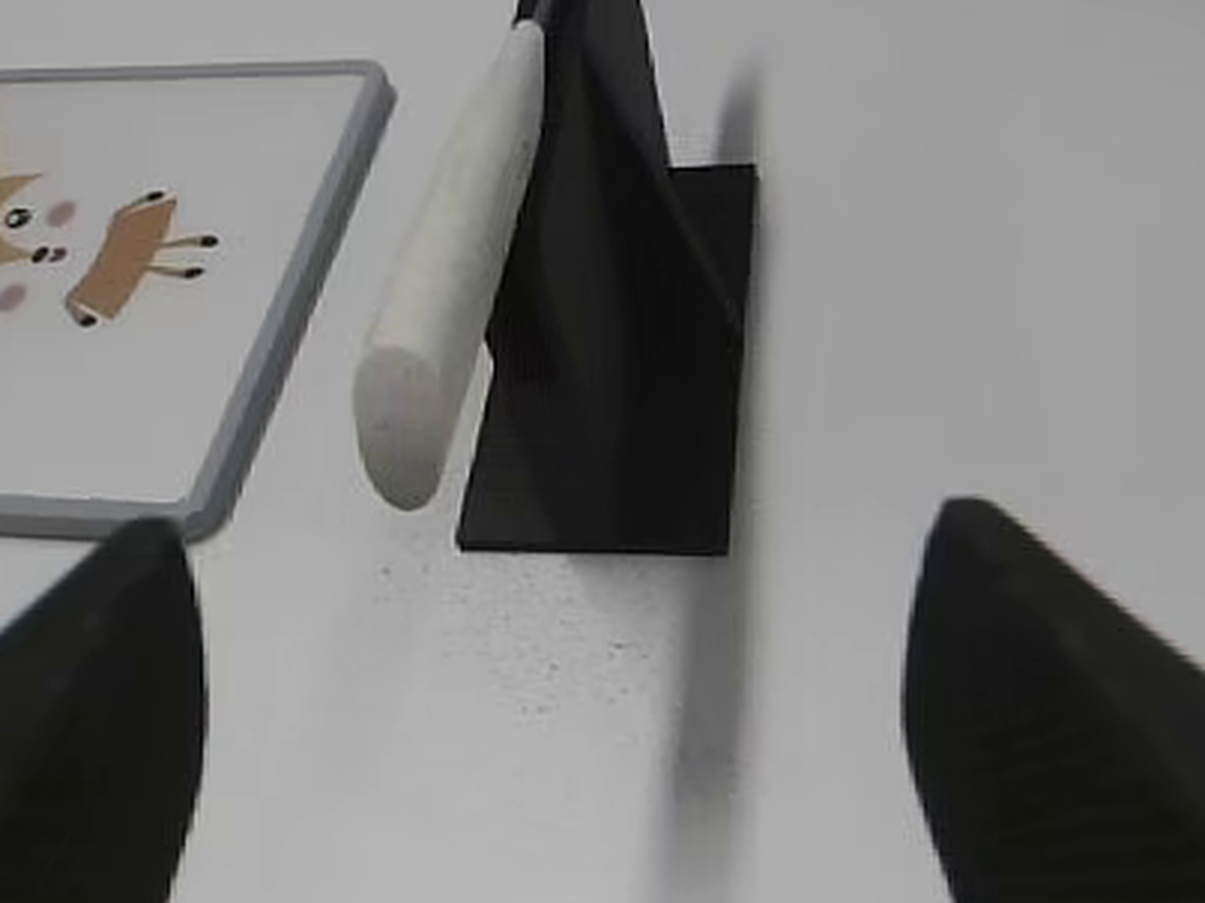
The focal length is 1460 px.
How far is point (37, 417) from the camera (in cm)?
48.4
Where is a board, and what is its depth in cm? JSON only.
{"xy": [67, 375], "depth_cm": 49.5}
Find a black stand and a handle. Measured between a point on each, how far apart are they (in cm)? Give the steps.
Black stand: at (611, 426), depth ≈ 40.1 cm
Handle: at (426, 339), depth ≈ 27.0 cm
Gap in the image plane ≈ 4.6 cm
Depth gap = 40.1 − 27.0 = 13.1 cm
Total distance = √(gap in the image plane² + depth gap²) = √(4.6² + 13.1²) = 13.9 cm
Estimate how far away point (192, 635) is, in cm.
11.8
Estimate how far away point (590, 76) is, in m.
0.380
